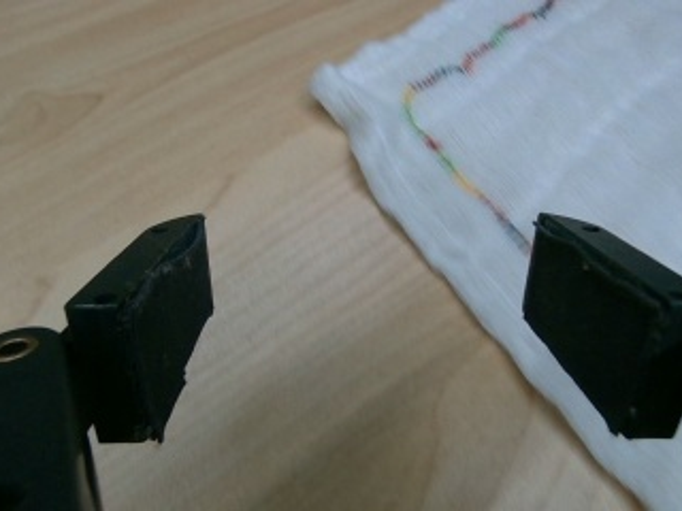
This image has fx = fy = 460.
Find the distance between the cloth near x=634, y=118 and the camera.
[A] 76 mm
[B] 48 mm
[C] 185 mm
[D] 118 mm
[C]
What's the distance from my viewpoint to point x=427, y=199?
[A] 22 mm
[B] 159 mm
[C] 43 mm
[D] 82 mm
[B]
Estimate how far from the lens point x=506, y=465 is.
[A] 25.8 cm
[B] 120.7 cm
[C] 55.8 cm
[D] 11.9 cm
[D]
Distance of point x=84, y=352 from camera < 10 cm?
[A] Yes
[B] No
[A]
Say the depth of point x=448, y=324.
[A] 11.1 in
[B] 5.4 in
[B]
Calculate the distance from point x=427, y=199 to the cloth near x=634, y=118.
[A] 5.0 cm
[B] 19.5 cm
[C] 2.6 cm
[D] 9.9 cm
[D]
